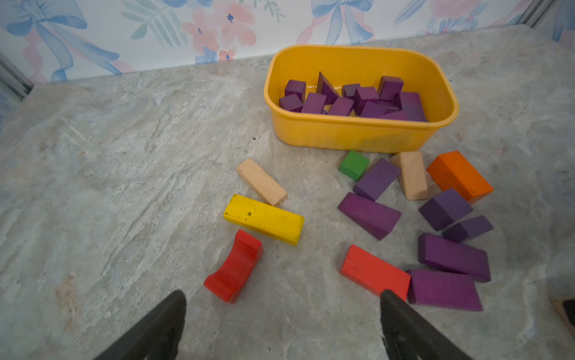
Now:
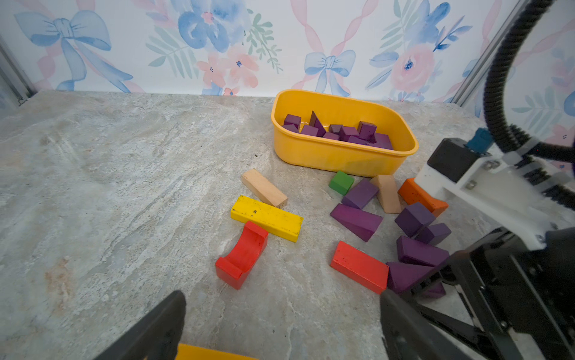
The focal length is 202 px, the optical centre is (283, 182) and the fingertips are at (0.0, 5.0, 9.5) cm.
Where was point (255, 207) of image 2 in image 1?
[249, 208]
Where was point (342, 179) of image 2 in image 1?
[353, 163]
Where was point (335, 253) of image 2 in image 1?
[345, 261]
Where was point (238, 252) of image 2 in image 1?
[229, 267]
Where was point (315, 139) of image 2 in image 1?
[318, 118]
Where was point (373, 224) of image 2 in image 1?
[389, 223]
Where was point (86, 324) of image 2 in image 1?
[93, 341]
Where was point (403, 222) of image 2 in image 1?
[429, 213]
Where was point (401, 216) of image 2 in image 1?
[427, 206]
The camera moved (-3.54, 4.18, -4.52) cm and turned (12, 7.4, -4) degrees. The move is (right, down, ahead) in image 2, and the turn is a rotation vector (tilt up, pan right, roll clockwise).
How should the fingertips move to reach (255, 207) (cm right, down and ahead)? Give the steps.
In image 1: (249, 208)
Lens distortion: small
Without the rotation = (249, 208) rotated by (-12, -7.4, 4) degrees = (215, 251)
Shift in y = 251 - 207 = 44 px
Pixels from centre = 251 - 182 = 69 px
Depth = (focal length * move down - pixels from centre * move ahead) / shift = (202 * 4.18 - 69 * (-4.52)) / 44 = (844.36 - (-311.88)) / 44 = 1156.24 / 44 = 26.3 cm
Right of the camera ≈ -3.7 cm
Down from the camera ≈ 3.1 cm
From the fingertips = (right, down, depth) - fingertips = (-3.7, 3.1, 26.3) - (0.0, 5.0, 9.5) = (-3.7, -1.9, 16.8) cm
Is that point where the fingertips would close? no
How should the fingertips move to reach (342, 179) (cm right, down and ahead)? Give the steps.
In image 1: (353, 163)
Lens distortion: small
Without the rotation = (353, 163) rotated by (-12, -7.4, 4) degrees = (325, 209)
Shift in y = 209 - 179 = 30 px
Pixels from centre = 209 - 182 = 27 px
Depth = (focal length * move down - pixels from centre * move ahead) / shift = (202 * 4.18 - 27 * (-4.52)) / 30 = (844.36 - (-122.04)) / 30 = 966.4 / 30 = 32.2 cm
Right of the camera = (x - centre x) * depth / focal length = (342 - 283) * 32.2 / 202 = 9.4 cm
Down from the camera = (y - centre y) * depth / focal length = (179 - 182) * 32.2 / 202 = -0.5 cm
From the fingertips = (right, down, depth) - fingertips = (9.4, -0.5, 32.2) - (0.0, 5.0, 9.5) = (9.4, -5.5, 22.7) cm
Is that point where the fingertips would close? no
